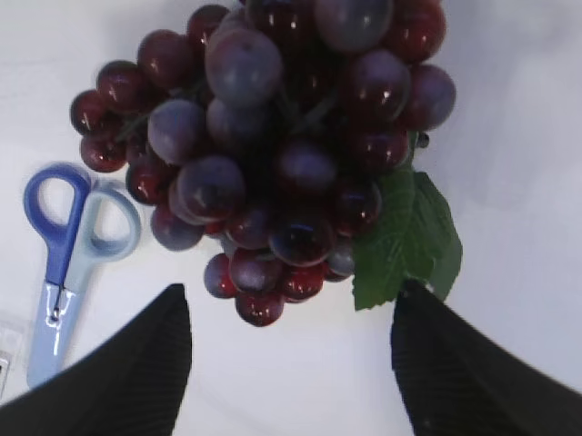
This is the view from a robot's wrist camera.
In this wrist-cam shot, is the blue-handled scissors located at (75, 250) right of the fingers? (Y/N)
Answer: N.
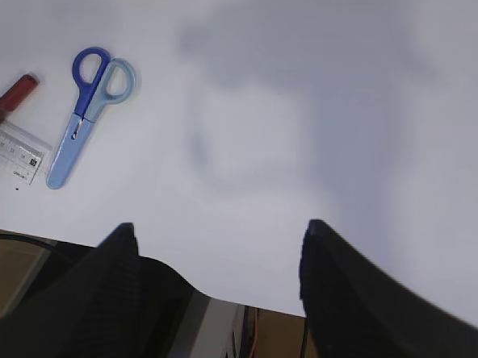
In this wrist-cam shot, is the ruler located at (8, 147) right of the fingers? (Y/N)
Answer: N.
